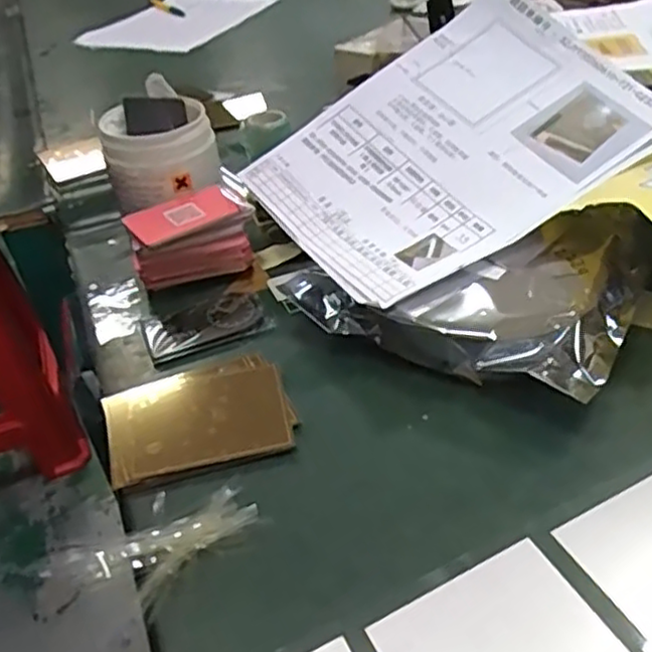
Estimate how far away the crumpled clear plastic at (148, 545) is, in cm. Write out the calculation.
Endpoints: (39, 602), (259, 519)
True span ≈ 12.5 cm
Span in pixels = √((259 - 39)² + (602 - 519)²) = 235 px
Focal length ≈ 700 px
Distance from the camera = focal length × true span / span in pixels = 700 × 12.5 / 235 = 37.2 cm
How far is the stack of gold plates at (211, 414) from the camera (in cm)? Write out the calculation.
Endpoints: (108, 442), (288, 397)
True span ≈ 11.9 cm
Span in pixels = √((288 - 108)² + (442 - 397)²) = 186 px
Distance from the camera = focal length × true span / span in pixels = 700 × 11.9 / 186 = 44.8 cm
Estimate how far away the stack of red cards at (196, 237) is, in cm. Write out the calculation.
Endpoints: (132, 246), (251, 210)
True span ≈ 10.2 cm
Span in pixels = √((251 - 132)² + (246 - 210)²) = 124 px
Distance from the camera = focal length × true span / span in pixels = 700 × 10.2 / 124 = 57.6 cm
